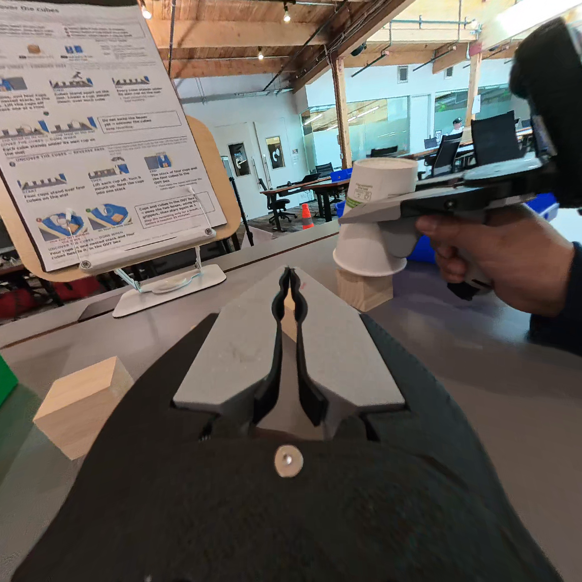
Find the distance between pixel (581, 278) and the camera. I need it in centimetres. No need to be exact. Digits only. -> 17
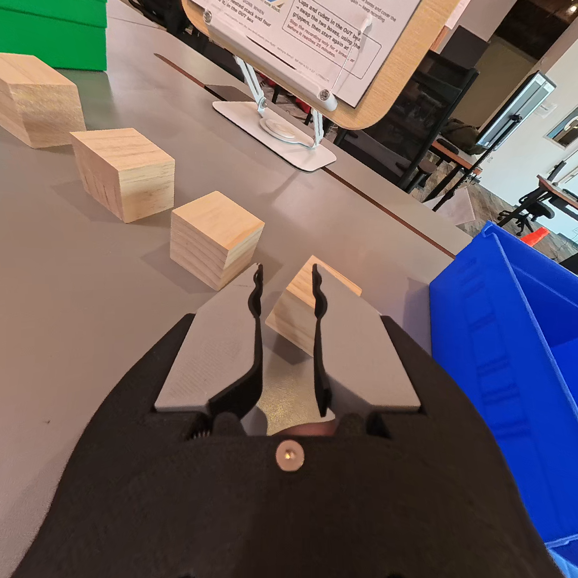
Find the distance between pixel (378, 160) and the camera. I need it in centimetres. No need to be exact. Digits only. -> 136
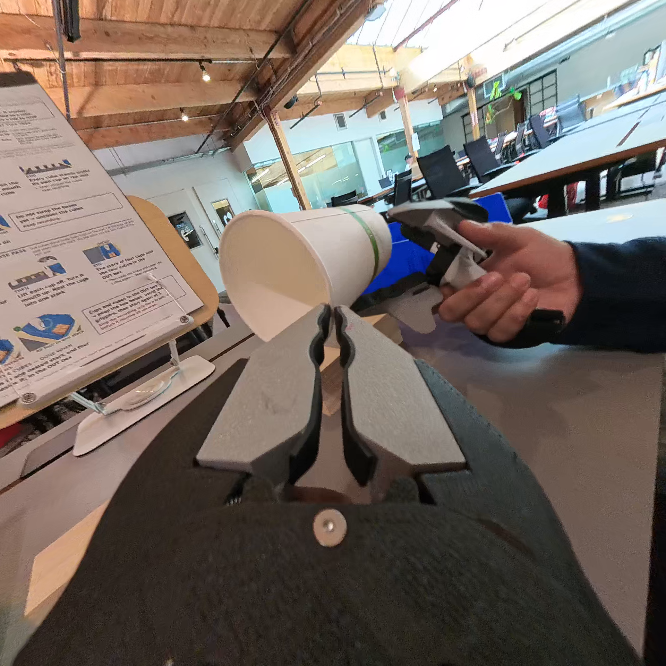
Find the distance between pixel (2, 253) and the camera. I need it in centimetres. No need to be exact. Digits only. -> 36
